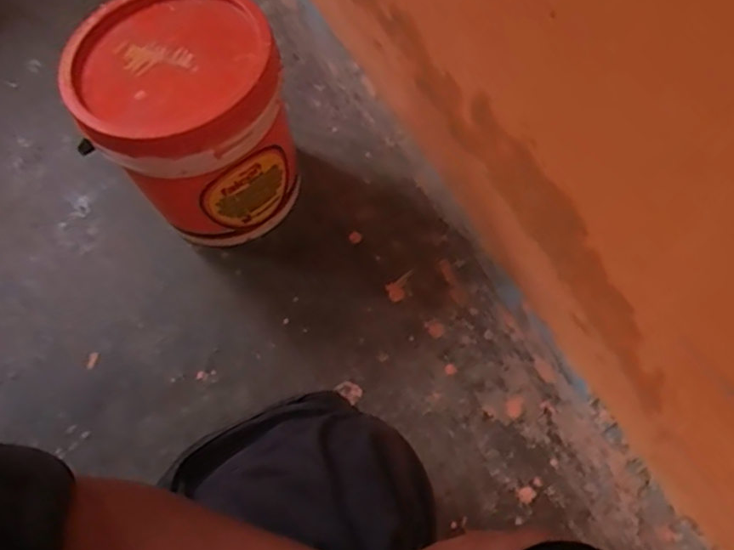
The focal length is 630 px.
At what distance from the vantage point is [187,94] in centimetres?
56.6

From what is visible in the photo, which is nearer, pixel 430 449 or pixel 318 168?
pixel 430 449

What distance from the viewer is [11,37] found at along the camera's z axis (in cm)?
101.9

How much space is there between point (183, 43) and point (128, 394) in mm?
348

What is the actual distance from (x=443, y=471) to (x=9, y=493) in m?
0.372

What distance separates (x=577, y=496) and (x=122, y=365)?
479mm

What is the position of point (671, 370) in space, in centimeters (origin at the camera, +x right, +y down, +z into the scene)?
(22.7, 7.1, 45.5)

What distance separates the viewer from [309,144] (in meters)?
0.770

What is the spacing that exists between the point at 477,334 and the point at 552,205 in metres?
0.178

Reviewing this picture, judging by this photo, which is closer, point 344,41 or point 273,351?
point 273,351

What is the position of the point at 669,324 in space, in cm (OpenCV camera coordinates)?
(21.5, 3.5, 43.5)

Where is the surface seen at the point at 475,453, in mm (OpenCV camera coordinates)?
(105, 172, 586)

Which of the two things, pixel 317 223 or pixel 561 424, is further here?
pixel 317 223

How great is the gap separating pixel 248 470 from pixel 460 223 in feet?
1.188

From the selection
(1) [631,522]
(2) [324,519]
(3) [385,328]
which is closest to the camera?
(2) [324,519]

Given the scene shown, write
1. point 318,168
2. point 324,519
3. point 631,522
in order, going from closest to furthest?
point 324,519
point 631,522
point 318,168

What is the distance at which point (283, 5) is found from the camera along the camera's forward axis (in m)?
0.862

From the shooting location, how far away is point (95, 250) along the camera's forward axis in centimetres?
72.9

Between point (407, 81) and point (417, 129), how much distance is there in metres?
0.057

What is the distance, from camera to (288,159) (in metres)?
0.668

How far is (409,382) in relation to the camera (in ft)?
2.038

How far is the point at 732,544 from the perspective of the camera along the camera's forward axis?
0.482 m

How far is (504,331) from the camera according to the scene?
632 mm
